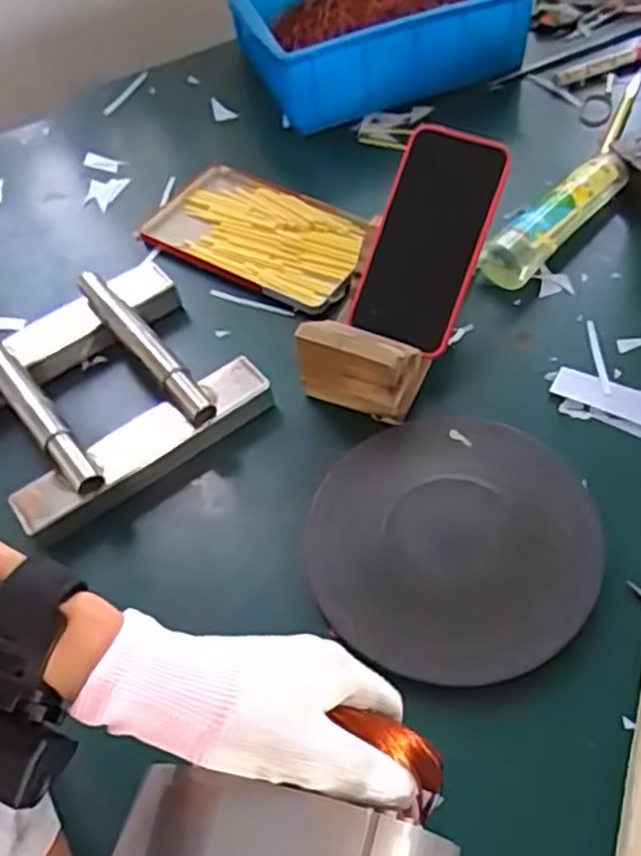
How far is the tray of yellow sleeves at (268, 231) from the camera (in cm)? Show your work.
Edge pixels: (162, 204), (347, 287)
Actual span: about 18.2 cm
Span in the image = sqrt((347 - 162)^2 + (287 - 204)^2) = 203 px
Focal length: about 740 px
Depth = focal length * actual span / span in the image = 740 * 18.2 / 203 = 66.3 cm
